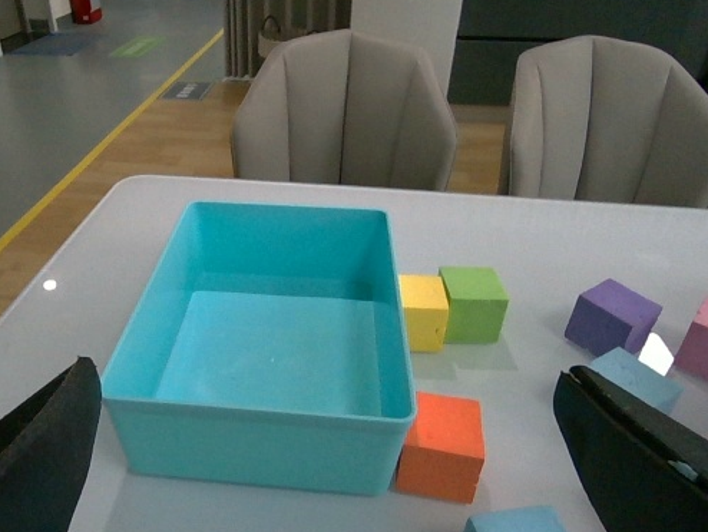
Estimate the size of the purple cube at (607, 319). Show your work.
Physical size ~ 7.7 cm
Endpoints: (576, 302), (645, 340)
Size in pixels = sqrt((645 - 576)**2 + (340 - 302)**2) = 79 px
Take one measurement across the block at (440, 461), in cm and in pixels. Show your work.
Physical size ~ 8.0 cm
Endpoints: (434, 496), (453, 398)
Size in pixels = sqrt((453 - 434)**2 + (496 - 398)**2) = 100 px
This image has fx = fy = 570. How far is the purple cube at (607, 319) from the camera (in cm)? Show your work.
Depth = focal length * physical size / size in pixels = 570 * 7.7 / 79 = 55.6 cm
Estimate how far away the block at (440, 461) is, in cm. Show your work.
Depth = focal length * physical size / size in pixels = 570 * 8.0 / 100 = 45.6 cm
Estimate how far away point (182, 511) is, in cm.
45.6
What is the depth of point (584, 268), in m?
0.76
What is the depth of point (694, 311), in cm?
67.2
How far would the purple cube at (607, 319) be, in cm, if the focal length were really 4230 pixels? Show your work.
Depth = focal length * physical size / size in pixels = 4230 * 7.7 / 79 = 412.3 cm
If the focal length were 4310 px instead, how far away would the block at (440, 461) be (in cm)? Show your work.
Depth = focal length * physical size / size in pixels = 4310 * 8.0 / 100 = 344.8 cm
